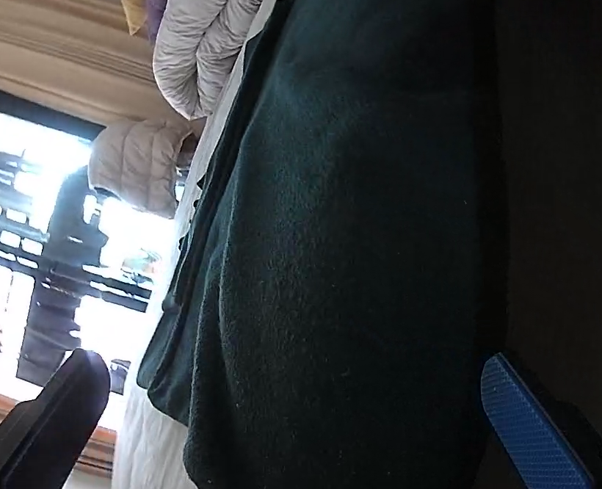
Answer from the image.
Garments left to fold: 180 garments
[request] hey which is further back, the rolled pale duvet at (210, 0) or the dark green cloth at (346, 205)
[reply] the rolled pale duvet
[request] How far away does the point at (42, 125) sit from the point where this was shot? In meters, please.
[reply] ~2.53 metres
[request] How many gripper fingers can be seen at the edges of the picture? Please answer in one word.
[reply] Two
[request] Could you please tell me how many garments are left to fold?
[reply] 180 garments
[request] i need the depth for the point at (183, 136)
In meters, please.
[reply] ~2.43 metres
[request] I'd like to know which is nearer the camera: the point at (78, 321) or the point at (230, 54).
[reply] the point at (230, 54)
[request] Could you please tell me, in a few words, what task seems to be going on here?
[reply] Handling fabric on a bed
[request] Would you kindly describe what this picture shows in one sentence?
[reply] A tilted close-up view shows a large piece of dark green fabric lying on a pale surface, with puffy pale bedding and a bright window behind it and a gripper finger at each side.
